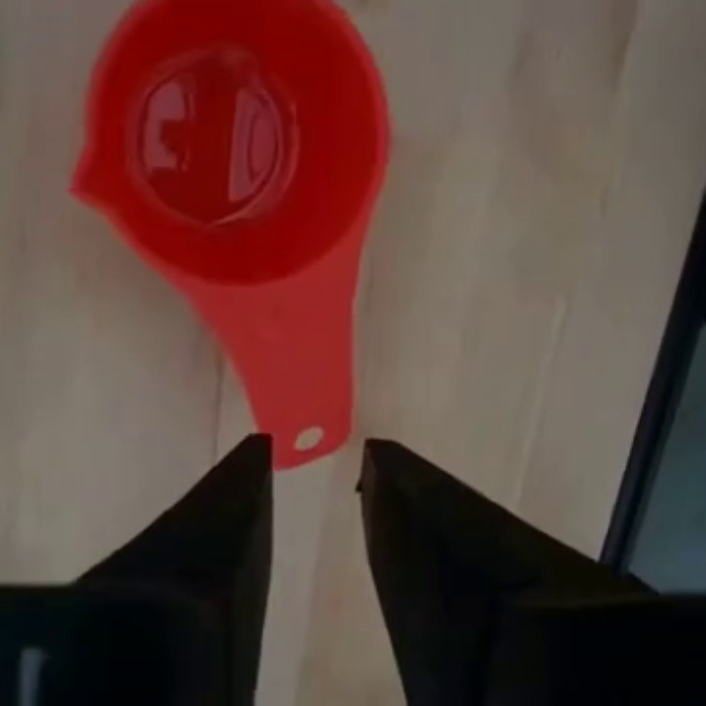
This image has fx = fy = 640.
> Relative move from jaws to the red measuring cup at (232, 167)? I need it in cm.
Left 2.2 cm, up 4.4 cm, forward 10.8 cm.
